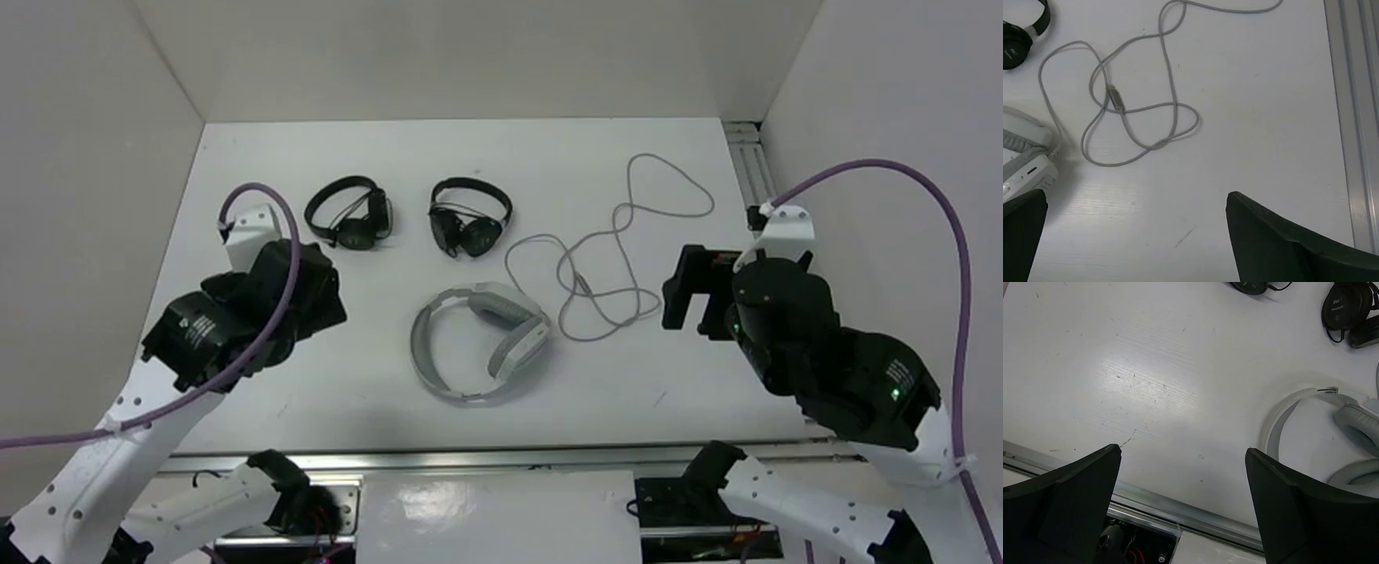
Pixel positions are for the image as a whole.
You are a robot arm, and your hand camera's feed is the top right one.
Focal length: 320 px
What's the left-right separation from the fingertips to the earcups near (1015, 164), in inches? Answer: 6.6 in left
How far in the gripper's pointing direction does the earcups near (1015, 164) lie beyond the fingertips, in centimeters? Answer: 17.6 cm
